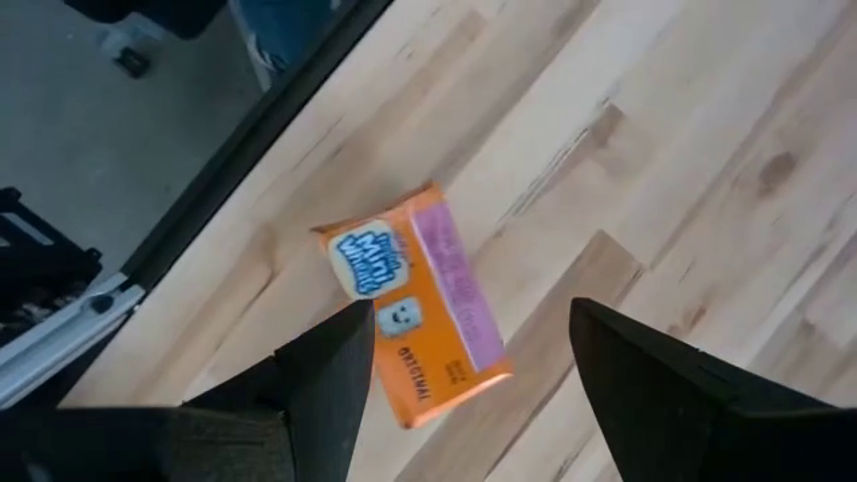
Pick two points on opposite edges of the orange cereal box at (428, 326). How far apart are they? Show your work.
Real size ≈ 6.6 cm
Endpoints: (380, 213), (460, 402)
Apparent size = √((460 − 380)² + (402 − 213)²) = 205 px
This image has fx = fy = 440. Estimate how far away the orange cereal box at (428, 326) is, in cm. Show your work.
Distance = focal length × real size ÷ apparent size = 440 × 6.6 ÷ 205 = 14.2 cm
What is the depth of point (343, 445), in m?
0.082
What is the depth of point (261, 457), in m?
0.052
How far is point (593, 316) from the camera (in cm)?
9.2
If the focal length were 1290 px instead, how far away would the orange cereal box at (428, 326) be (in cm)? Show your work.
Distance = focal length × real size ÷ apparent size = 1290 × 6.6 ÷ 205 = 41.5 cm
